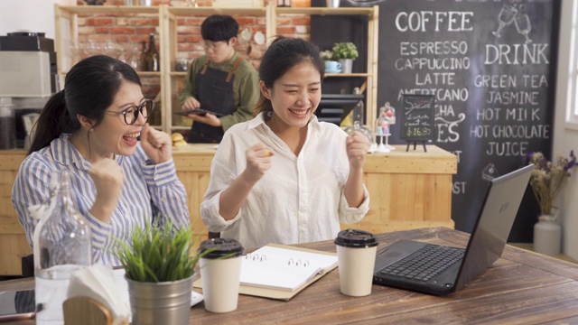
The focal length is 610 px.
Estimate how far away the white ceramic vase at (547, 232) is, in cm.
489.5
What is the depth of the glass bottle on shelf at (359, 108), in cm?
463.7
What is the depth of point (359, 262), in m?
1.399
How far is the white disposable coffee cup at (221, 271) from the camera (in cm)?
127.4
